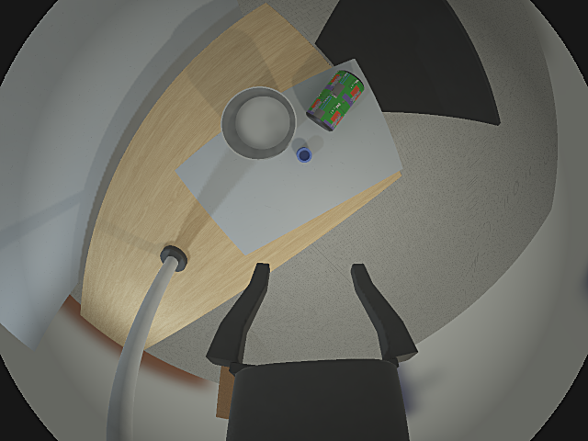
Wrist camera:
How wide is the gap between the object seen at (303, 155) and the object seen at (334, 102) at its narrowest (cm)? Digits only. 5.6
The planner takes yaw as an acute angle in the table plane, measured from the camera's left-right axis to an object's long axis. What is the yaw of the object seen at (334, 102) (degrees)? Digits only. 56
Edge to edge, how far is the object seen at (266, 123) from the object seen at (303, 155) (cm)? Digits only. 3.5
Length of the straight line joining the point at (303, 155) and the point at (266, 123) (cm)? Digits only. 10.8
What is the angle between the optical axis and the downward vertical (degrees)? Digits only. 29
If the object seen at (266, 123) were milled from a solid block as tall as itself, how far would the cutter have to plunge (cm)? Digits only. 9.7
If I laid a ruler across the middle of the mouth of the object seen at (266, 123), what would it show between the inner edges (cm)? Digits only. 12.4
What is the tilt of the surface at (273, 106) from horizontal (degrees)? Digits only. 1
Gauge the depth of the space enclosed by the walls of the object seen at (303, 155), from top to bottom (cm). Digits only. 1.5
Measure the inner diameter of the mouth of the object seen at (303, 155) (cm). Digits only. 2.3
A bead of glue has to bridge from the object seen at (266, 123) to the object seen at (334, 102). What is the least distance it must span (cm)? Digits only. 2.7
